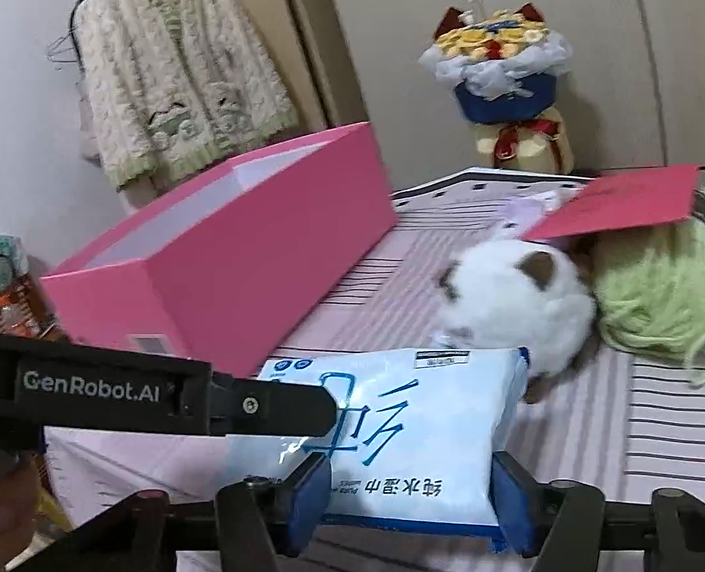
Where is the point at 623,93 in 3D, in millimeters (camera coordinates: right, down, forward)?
(582, -454, 901)

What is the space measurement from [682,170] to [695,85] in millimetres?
818

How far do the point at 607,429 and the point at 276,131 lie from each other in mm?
1287

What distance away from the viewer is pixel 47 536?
74.5cm

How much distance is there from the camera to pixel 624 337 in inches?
8.77

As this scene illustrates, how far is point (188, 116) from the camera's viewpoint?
3.805ft

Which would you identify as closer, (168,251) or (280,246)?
(168,251)

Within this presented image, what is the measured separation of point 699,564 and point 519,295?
171 mm

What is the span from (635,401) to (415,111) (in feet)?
3.538

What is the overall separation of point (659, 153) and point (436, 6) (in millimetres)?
616

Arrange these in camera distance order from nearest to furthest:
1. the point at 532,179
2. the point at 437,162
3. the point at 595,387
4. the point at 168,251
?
the point at 595,387 → the point at 168,251 → the point at 532,179 → the point at 437,162

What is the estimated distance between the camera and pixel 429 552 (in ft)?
0.550

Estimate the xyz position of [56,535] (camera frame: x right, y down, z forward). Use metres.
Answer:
(-0.660, 0.499, 0.802)

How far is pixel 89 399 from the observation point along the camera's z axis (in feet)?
0.310

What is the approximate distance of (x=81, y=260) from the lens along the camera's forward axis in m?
0.420

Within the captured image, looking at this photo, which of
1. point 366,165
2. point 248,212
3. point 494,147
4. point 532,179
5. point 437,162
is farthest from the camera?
point 437,162

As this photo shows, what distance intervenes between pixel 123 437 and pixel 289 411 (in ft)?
0.766

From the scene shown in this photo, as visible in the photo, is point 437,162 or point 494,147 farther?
point 437,162

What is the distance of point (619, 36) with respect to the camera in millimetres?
842

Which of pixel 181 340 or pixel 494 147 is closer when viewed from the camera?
pixel 181 340

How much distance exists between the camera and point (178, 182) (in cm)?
120.0

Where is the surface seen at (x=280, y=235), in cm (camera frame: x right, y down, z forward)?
(-5.4, -3.8, 36.3)

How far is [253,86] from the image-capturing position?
50.61 inches
